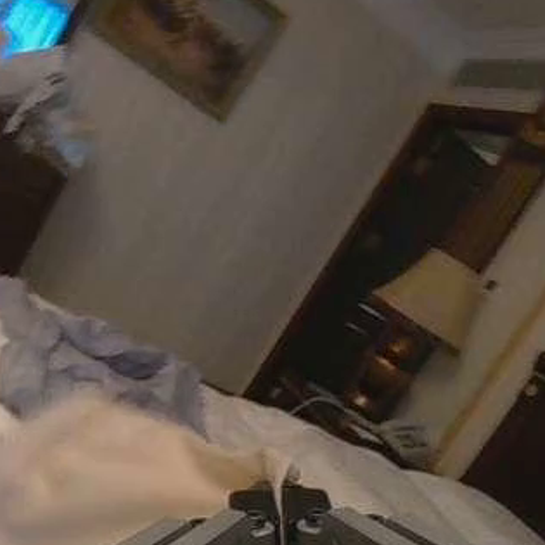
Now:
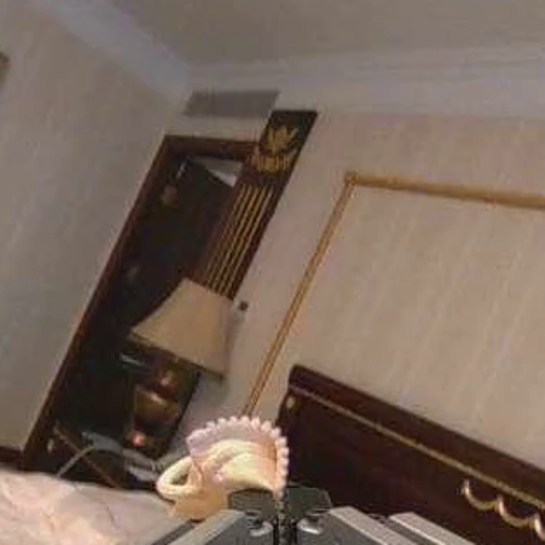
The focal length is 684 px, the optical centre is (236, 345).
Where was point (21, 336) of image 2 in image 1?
[257, 288]
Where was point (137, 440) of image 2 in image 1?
[359, 401]
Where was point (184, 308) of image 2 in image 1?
[429, 278]
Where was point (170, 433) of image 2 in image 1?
[394, 400]
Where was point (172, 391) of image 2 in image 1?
[401, 360]
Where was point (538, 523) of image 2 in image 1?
out of view
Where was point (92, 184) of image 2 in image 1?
[347, 147]
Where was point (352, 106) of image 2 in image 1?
out of view
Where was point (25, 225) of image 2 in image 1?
[277, 182]
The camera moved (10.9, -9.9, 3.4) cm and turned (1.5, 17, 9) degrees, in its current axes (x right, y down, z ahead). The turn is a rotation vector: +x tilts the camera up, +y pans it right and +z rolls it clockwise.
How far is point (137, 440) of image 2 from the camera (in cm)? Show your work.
Match in image 1: (359, 401)
Lens distortion: small
With the camera's turn undone = (359, 401) rotated by (-1.5, -17, -9) degrees = (164, 415)
Disparity in x = 164 − 137 = 27 px
Pixels from centre = 164 − 236 = -72 px
Depth = (focal length × move right − pixels from centre × move ahead) / disparity = (684 × 10.9 − (-72) × 3.4) / 27 = (7455.6 − (-244.8)) / 27 = 7700.4 / 27 = 285.2 cm
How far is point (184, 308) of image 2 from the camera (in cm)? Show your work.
Match in image 1: (429, 278)
Lens distortion: small
With the camera's turn undone = (429, 278) rotated by (-1.5, -17, -9) degrees = (211, 286)
Disparity in x = 211 − 184 = 27 px
Pixels from centre = 211 − 236 = -25 px
Depth = (focal length × move right − pixels from centre × move ahead) / disparity = (684 × 10.9 − (-25) × 3.4) / 27 = (7455.6 − (-85)) / 27 = 7540.6 / 27 = 279.3 cm
